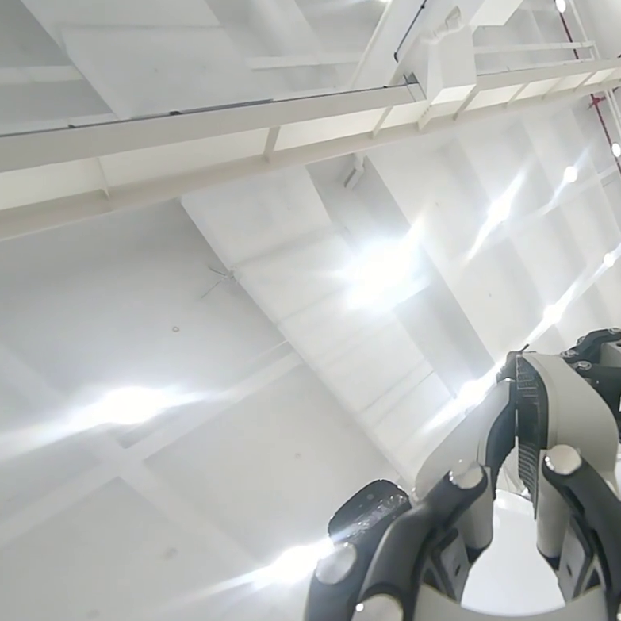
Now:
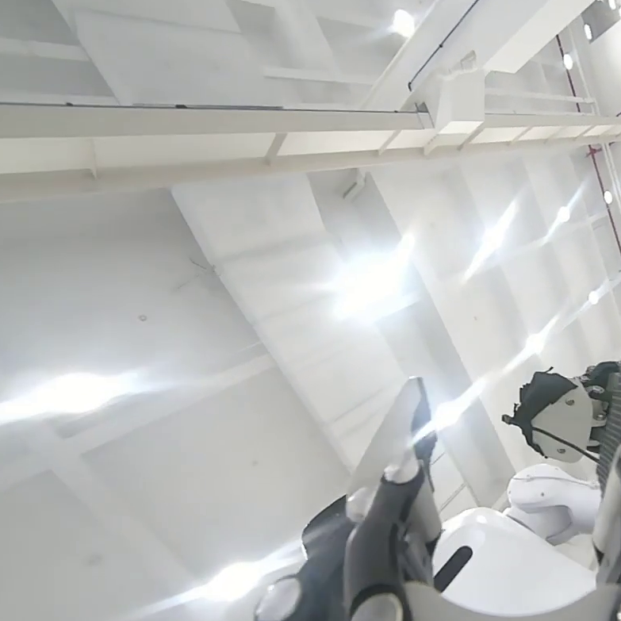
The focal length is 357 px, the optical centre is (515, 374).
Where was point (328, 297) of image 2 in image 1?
[344, 290]
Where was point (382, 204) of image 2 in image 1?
[384, 187]
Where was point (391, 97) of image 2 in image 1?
[378, 72]
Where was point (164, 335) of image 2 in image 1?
[196, 343]
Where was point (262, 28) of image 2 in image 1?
[242, 18]
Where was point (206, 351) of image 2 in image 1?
[237, 355]
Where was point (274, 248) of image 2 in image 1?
[285, 247]
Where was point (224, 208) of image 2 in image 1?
[232, 212]
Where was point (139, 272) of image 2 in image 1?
[164, 285]
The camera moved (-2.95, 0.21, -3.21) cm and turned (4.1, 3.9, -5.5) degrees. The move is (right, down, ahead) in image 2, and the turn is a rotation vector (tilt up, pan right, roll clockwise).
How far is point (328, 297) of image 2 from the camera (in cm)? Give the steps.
Same point in image 1: (344, 290)
Lens distortion: small
Without the rotation = (344, 290) rotated by (-4.1, -3.9, 5.5) degrees = (324, 297)
Shift in x = 324 - 328 = -4 px, too small to triangulate
Estimated depth ≈ 293.5 cm
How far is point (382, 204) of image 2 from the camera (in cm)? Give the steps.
Same point in image 1: (384, 187)
Lens distortion: small
Without the rotation = (384, 187) rotated by (-4.1, -3.9, 5.5) degrees = (378, 202)
Shift in x = 378 - 382 = -4 px, too small to triangulate
Estimated depth ≈ 357.8 cm
